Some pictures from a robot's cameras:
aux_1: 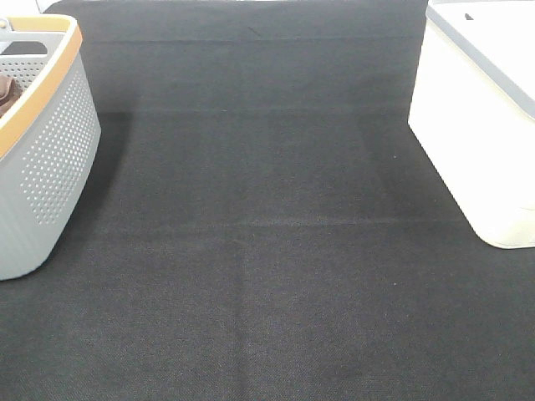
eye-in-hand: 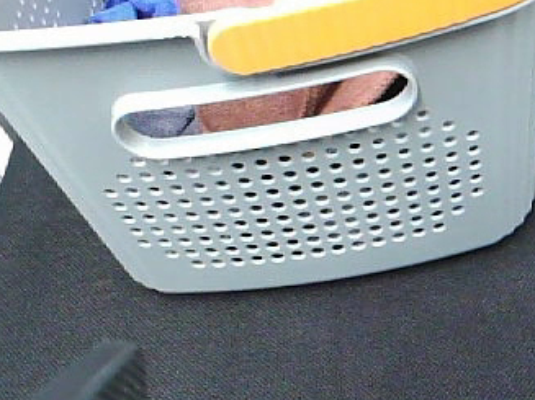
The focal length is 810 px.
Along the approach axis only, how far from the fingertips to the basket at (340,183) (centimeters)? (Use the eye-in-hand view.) 24 centimetres
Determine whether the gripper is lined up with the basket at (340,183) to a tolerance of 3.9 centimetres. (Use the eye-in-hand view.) nope
